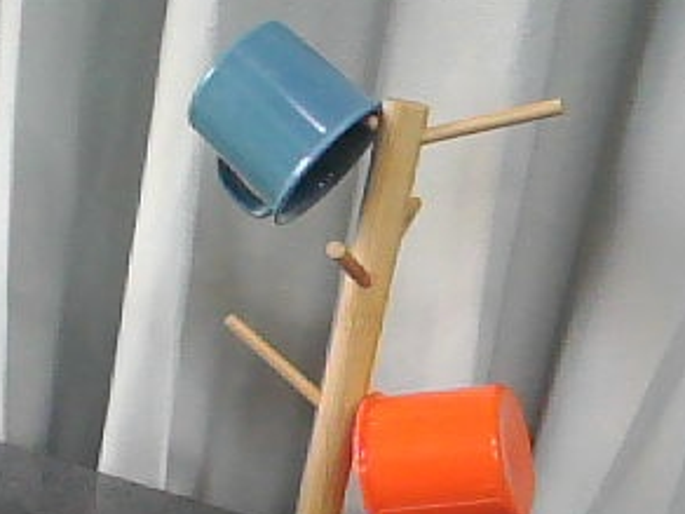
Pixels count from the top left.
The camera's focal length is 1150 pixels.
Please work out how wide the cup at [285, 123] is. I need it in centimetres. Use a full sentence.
The cup at [285, 123] is roughly 8.0 cm across.
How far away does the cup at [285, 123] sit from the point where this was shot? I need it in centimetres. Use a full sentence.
From the viewpoint of this photo, the cup at [285, 123] is 51.8 cm away.
